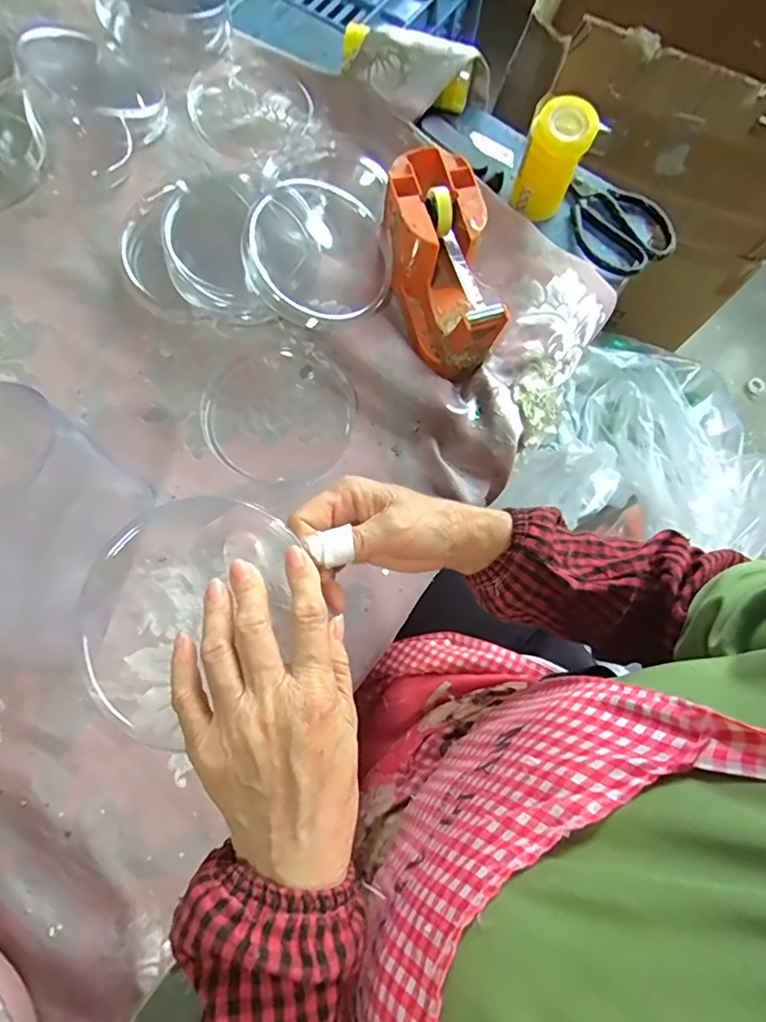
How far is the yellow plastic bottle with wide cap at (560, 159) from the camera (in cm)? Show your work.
Edge pixels: (581, 97), (520, 213)
Physical size ≈ 12.0 cm
Size in pixels = √((581 - 520)² + (213 - 97)²) = 131 px
Focal length ≈ 540 px
Depth = focal length × physical size / size in pixels = 540 × 12.0 / 131 = 49.5 cm
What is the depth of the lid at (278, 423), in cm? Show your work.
Edge pixels: (200, 414), (355, 414)
Physical size ≈ 13.4 cm
Size in pixels = 355 - 200 = 155 px
Depth = focal length × physical size / size in pixels = 540 × 13.4 / 155 = 46.7 cm
